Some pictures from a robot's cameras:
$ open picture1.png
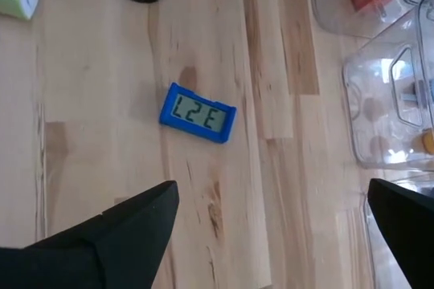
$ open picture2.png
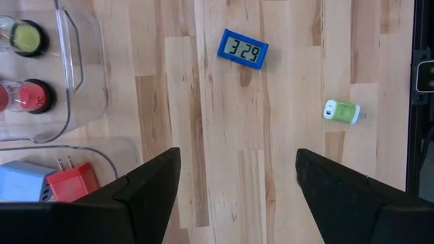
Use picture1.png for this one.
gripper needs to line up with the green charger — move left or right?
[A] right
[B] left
B
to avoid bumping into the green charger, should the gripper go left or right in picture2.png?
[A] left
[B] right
A
